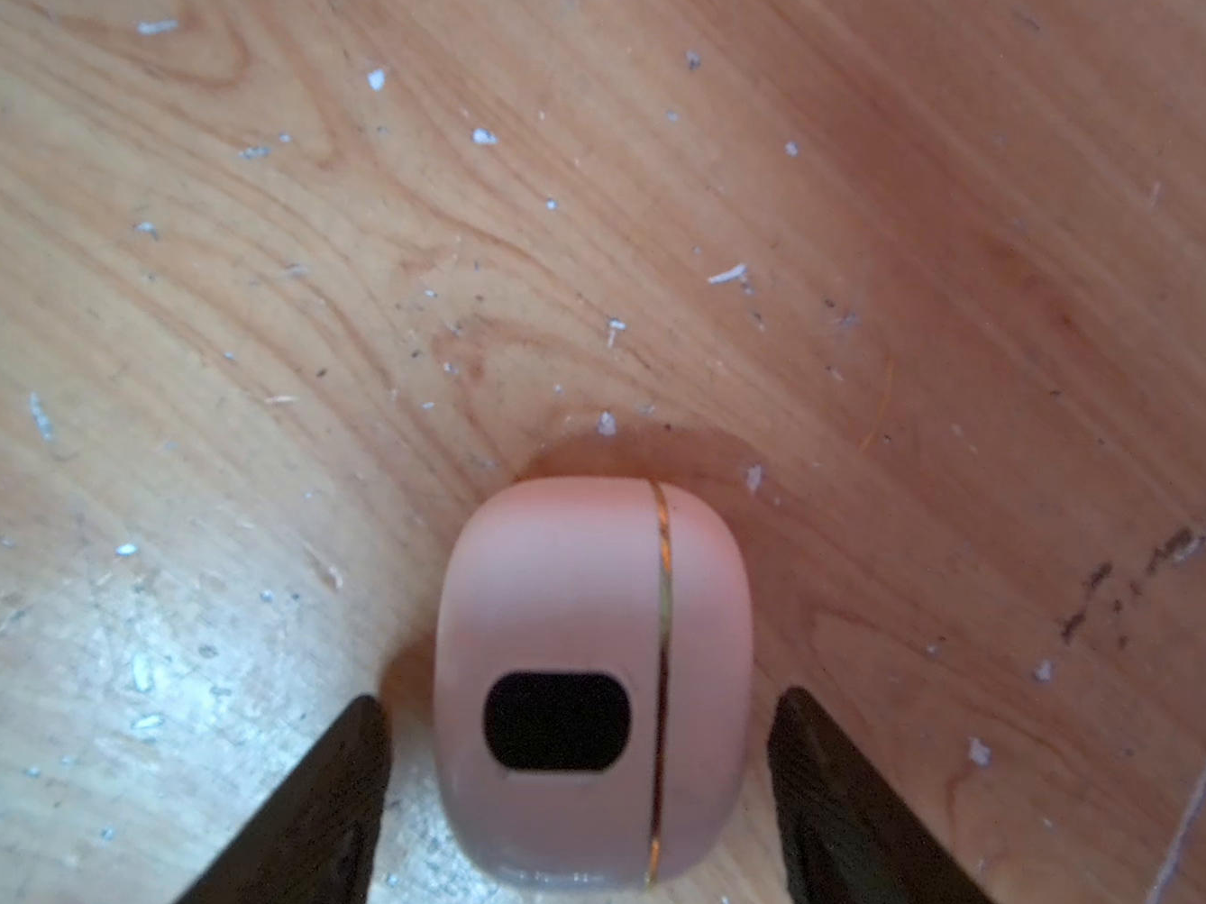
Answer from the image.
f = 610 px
### Does the charging case measure wider than 30mm across? Answer yes or no.
yes

### How far off is the charging case from whoever took this picture (millimeters)? No need to be exact.
78mm

